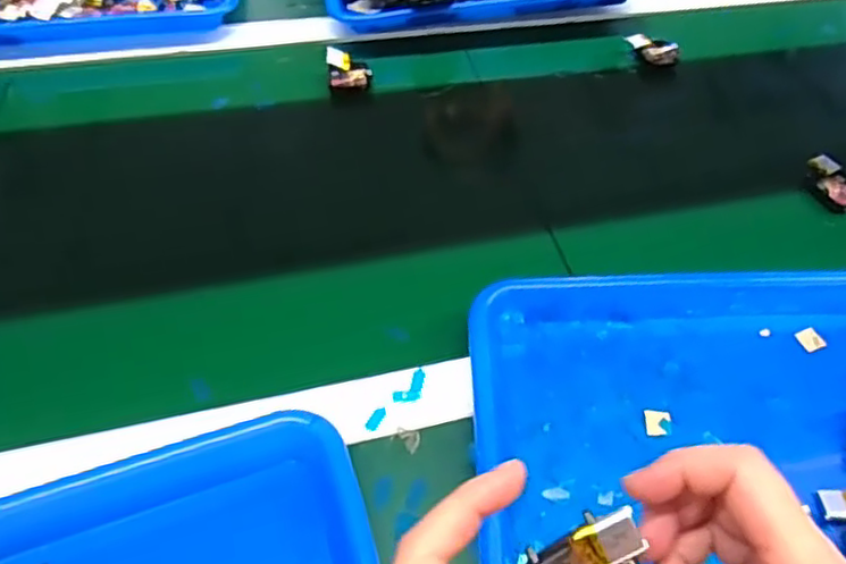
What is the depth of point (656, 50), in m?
0.72
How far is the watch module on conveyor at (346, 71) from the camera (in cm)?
65.9
